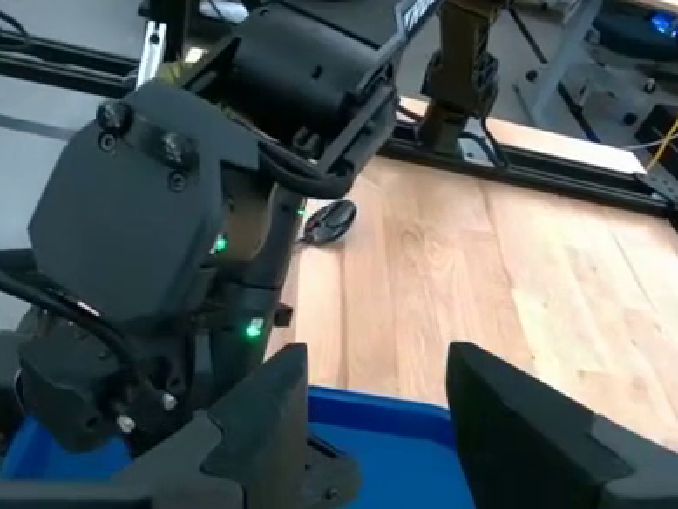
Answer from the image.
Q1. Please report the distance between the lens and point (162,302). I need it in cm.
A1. 18 centimetres

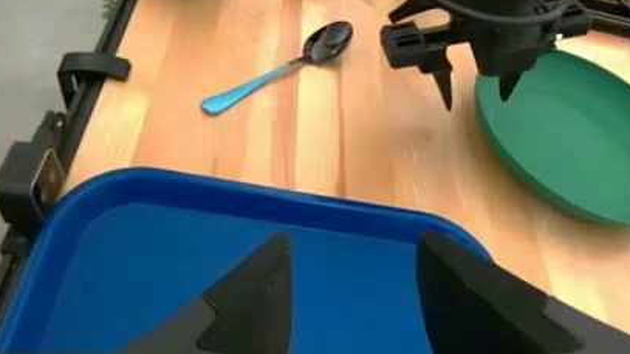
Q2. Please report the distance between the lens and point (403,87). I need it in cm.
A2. 55 centimetres

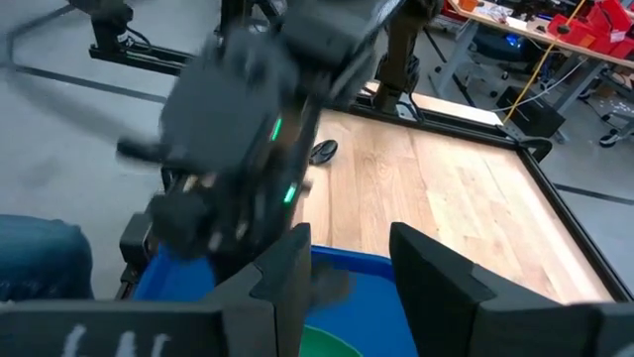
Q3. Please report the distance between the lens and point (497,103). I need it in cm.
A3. 311 centimetres

